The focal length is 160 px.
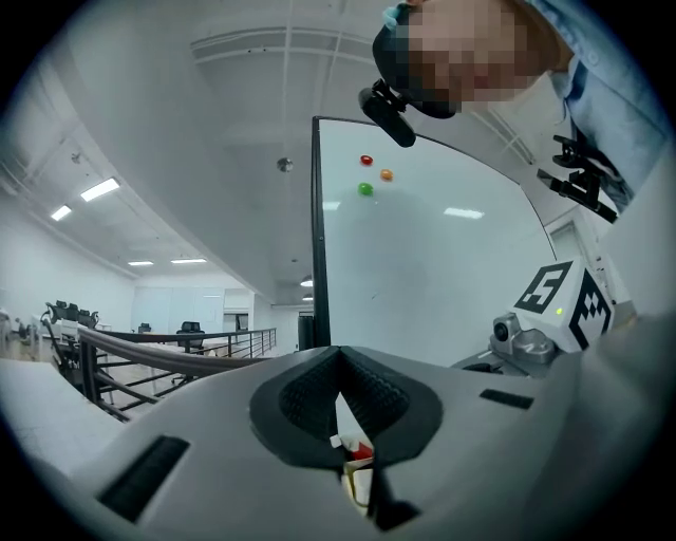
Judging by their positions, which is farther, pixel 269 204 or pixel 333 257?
pixel 269 204

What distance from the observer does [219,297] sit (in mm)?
3952

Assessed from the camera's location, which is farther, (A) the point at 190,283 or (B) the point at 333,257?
(A) the point at 190,283

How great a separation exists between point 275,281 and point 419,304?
4.556 m

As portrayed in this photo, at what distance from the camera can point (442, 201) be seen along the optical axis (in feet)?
1.042

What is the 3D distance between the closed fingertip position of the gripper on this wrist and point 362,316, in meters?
0.105

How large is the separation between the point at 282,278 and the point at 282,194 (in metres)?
2.457

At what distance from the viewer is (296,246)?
3.546m

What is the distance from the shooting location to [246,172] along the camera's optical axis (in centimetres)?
210.8

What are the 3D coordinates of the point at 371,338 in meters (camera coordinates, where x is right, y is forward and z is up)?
(0.044, 0.204, -0.092)

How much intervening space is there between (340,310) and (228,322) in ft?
17.220

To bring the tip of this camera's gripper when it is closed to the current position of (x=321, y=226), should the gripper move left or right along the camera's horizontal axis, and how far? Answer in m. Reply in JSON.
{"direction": "left", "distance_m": 0.036}

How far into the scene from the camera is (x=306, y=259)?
3.903m

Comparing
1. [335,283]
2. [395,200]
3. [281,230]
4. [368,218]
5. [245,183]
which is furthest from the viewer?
[281,230]

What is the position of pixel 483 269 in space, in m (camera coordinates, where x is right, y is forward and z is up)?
(0.309, 0.274, 0.002)

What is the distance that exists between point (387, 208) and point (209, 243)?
2585 mm

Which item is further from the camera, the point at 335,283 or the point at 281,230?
the point at 281,230

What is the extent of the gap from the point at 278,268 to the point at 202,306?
2.595 metres

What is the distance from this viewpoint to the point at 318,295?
0.688 ft

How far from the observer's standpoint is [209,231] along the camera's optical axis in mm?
1881

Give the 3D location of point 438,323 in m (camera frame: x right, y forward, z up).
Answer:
(0.159, 0.223, -0.085)

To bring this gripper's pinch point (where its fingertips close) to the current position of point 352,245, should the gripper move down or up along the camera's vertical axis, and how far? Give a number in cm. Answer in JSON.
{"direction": "up", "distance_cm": 9.2}

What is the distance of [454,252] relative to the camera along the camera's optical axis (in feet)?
0.898

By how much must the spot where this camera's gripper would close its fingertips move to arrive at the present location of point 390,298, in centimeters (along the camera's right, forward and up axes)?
(6.7, 11.6, 1.3)

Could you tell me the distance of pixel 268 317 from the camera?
470.4 centimetres

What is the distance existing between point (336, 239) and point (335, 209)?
5.9 cm

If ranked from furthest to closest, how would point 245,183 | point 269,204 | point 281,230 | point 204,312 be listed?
point 204,312 → point 281,230 → point 269,204 → point 245,183
